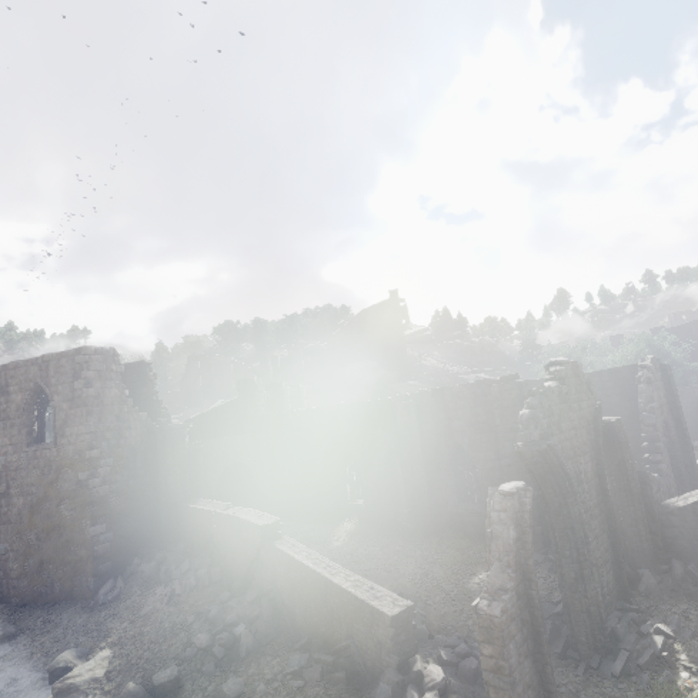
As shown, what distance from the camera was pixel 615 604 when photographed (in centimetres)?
1285

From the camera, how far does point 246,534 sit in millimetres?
17575

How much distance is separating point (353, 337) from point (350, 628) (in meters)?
52.0

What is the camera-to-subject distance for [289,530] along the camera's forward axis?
2523cm

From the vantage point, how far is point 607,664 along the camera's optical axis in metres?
11.2

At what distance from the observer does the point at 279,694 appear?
13.1 meters

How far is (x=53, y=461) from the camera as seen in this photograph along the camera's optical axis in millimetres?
22492

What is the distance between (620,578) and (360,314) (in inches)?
2077

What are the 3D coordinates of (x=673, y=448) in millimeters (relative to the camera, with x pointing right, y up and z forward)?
(16229, -5036, 22076)

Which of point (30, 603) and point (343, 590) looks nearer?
point (343, 590)

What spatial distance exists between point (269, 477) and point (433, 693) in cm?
1970

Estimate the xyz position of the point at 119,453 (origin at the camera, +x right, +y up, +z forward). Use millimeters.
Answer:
(-11236, -5147, 23262)

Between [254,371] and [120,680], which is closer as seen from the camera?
[120,680]

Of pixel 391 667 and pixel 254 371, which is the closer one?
pixel 391 667

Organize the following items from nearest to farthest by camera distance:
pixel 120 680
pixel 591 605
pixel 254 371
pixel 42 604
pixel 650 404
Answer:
1. pixel 591 605
2. pixel 120 680
3. pixel 650 404
4. pixel 42 604
5. pixel 254 371

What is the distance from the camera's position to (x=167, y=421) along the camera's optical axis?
26.6 metres

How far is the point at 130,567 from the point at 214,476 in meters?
6.43

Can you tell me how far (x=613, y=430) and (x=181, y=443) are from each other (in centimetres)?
2093

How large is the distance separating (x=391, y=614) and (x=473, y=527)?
34.6ft

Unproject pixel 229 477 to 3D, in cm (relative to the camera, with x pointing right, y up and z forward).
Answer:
(-799, -868, 3145)

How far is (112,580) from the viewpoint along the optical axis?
21.0 metres

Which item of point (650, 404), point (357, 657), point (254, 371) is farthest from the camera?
point (254, 371)

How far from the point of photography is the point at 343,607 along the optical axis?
43.9 ft
